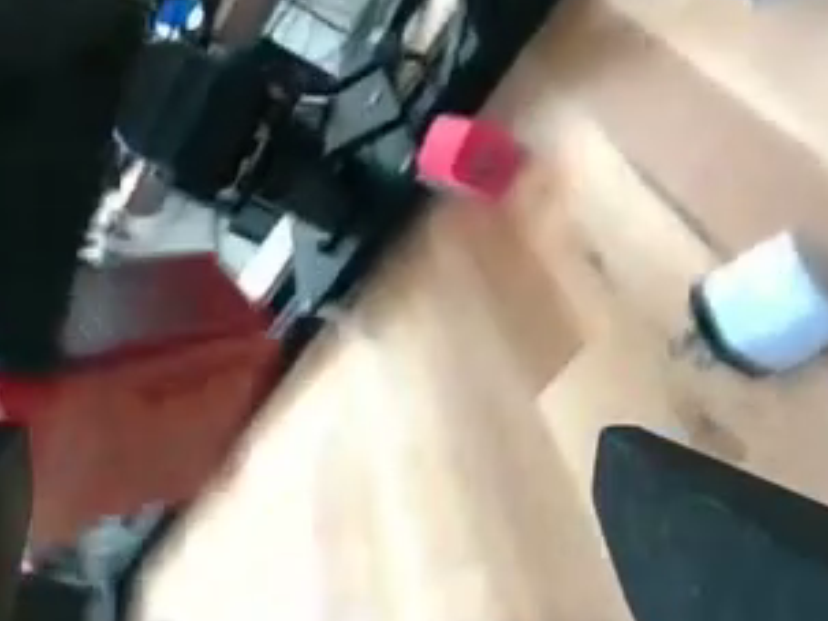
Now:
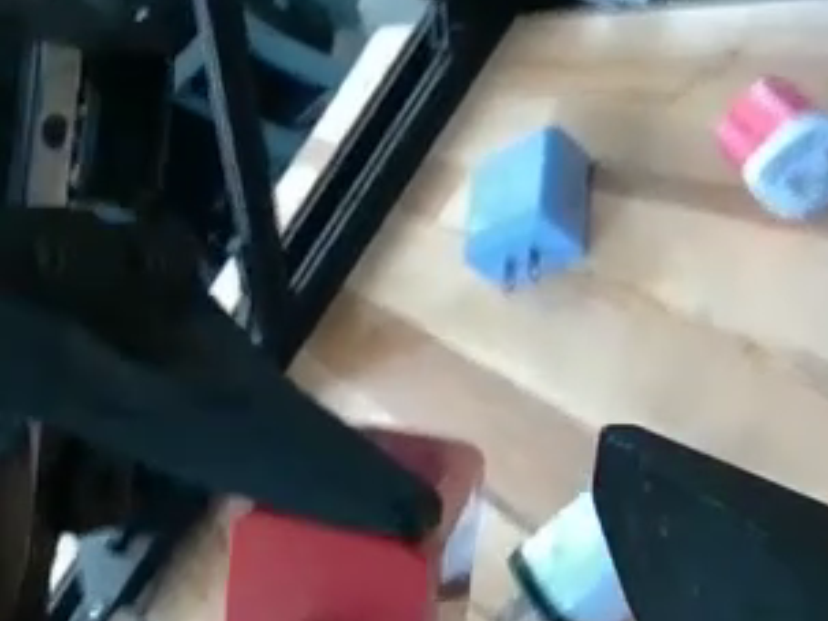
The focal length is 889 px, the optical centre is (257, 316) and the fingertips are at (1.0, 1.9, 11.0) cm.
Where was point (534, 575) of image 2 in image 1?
[709, 314]
